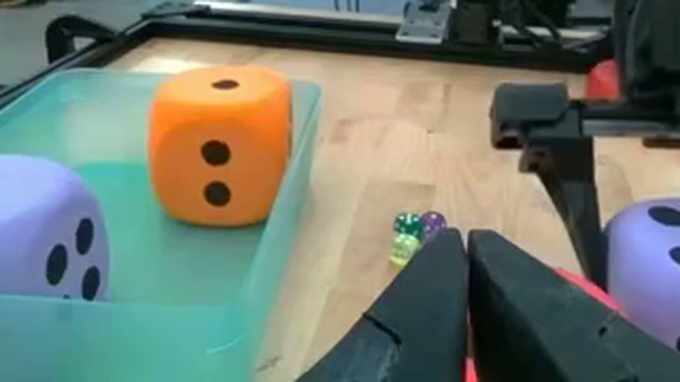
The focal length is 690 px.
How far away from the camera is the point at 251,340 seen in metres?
0.294

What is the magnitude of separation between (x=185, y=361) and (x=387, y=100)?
1.293ft

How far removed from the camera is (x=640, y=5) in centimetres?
29.7

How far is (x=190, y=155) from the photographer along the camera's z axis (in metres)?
0.409

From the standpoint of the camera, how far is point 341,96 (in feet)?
2.088

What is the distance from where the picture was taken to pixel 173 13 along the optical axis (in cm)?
80.8

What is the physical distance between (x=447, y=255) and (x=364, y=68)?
62.3 centimetres

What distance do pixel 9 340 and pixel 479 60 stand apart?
55.5 centimetres

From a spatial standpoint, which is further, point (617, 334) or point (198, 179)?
point (198, 179)

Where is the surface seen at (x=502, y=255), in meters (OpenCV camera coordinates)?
(0.022, 0.009, 0.094)

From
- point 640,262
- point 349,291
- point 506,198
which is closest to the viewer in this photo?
point 640,262

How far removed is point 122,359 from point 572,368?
0.798 ft

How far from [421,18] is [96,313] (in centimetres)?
61.5

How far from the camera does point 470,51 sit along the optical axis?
0.717 meters

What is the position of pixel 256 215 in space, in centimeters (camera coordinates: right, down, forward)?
(-5.0, 1.4, 42.9)

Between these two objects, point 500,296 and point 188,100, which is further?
point 188,100

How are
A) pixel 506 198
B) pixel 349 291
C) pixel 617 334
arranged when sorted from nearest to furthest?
pixel 617 334 < pixel 349 291 < pixel 506 198

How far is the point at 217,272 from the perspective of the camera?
15.73 inches

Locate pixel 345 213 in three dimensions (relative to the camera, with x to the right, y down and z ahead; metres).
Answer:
(0.004, 0.014, 0.456)

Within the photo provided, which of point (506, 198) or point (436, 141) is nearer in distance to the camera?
point (506, 198)

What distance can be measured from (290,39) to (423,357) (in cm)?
72.1

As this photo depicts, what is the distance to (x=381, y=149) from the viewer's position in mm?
541

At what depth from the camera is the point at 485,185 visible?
48.8 cm
